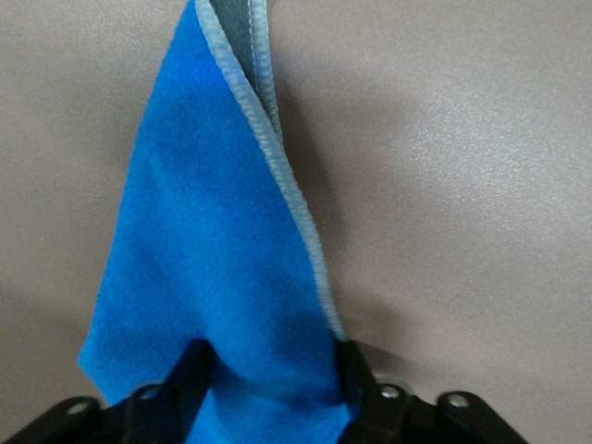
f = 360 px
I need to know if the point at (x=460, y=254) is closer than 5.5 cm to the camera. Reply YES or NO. NO
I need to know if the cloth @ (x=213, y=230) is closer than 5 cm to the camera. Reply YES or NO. NO
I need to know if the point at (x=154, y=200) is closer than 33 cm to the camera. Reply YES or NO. YES
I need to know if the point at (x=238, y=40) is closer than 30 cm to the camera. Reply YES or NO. YES
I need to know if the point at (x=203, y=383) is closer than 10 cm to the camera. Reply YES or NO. NO
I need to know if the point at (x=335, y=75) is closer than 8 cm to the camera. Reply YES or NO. NO
